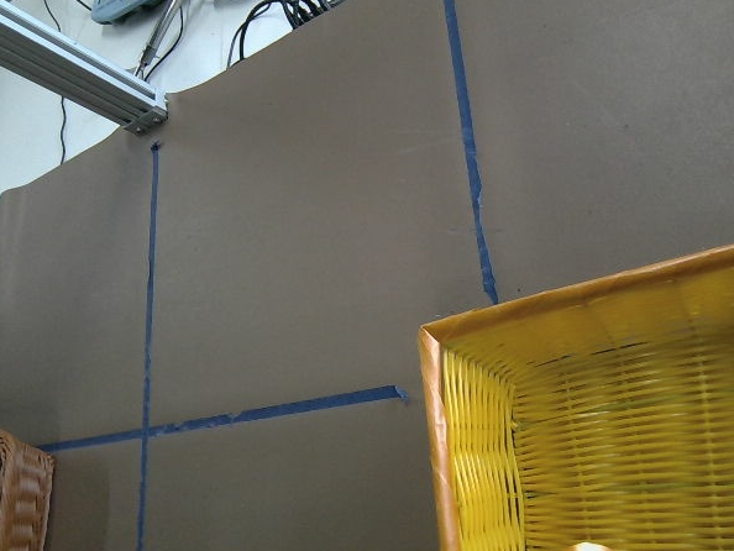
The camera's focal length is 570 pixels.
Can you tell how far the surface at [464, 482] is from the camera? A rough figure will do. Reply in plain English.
Its depth is about 0.34 meters.

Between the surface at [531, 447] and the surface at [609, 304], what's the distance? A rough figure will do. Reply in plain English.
About 0.11 meters.

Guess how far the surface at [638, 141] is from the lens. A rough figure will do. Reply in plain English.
Approximately 0.39 meters.

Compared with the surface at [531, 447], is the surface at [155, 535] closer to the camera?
no

